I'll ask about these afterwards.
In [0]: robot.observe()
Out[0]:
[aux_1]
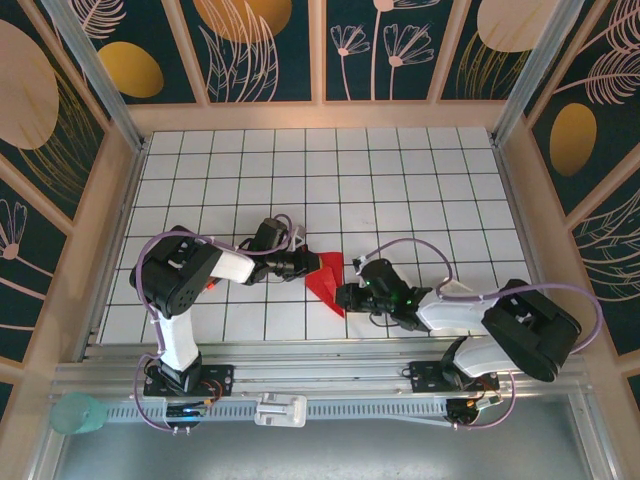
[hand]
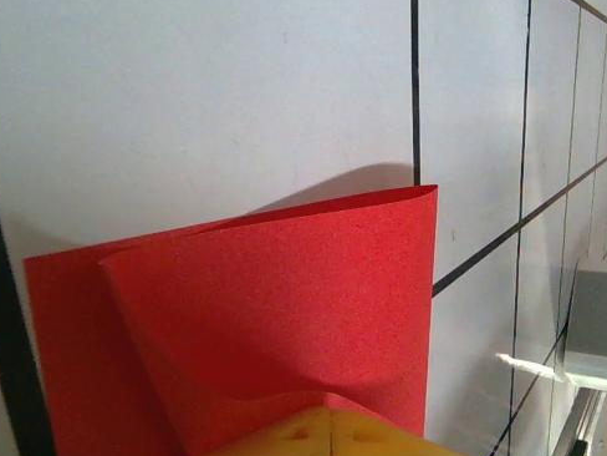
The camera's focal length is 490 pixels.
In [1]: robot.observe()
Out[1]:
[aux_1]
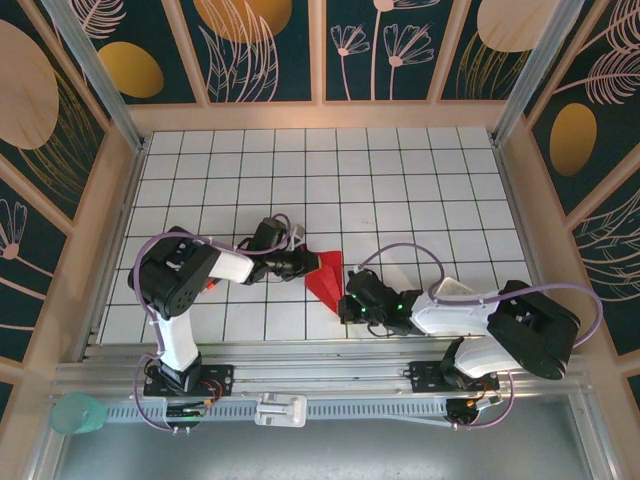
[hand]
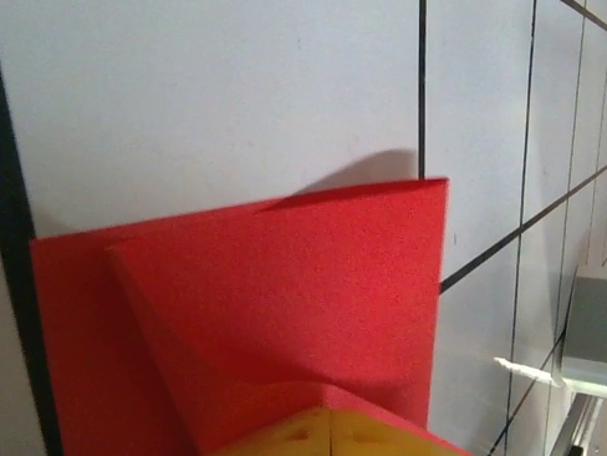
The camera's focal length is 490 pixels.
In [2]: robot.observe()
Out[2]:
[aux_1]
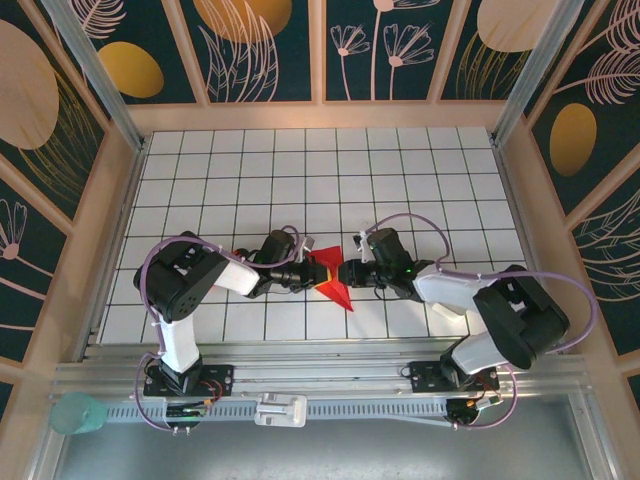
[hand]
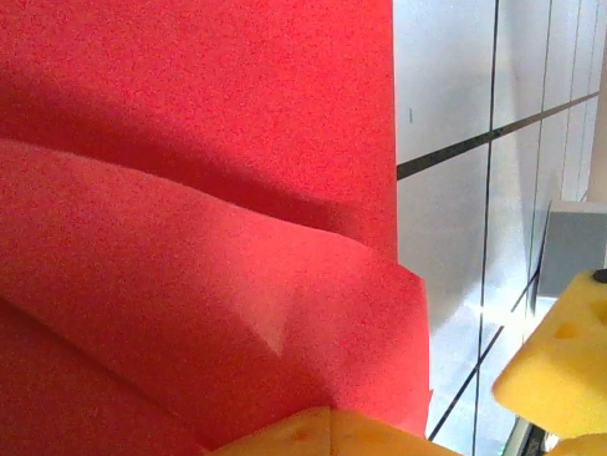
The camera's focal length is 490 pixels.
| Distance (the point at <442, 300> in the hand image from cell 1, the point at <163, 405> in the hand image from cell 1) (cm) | 10 |
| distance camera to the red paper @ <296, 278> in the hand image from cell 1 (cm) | 8 |
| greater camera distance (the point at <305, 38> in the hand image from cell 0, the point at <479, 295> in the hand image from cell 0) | point at <479, 295> in the hand image from cell 0 |
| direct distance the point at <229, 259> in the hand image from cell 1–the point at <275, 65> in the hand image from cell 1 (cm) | 3 |
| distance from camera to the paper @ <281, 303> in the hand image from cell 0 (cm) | 8 |
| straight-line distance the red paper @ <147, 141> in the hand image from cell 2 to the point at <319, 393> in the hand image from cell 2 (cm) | 6 |
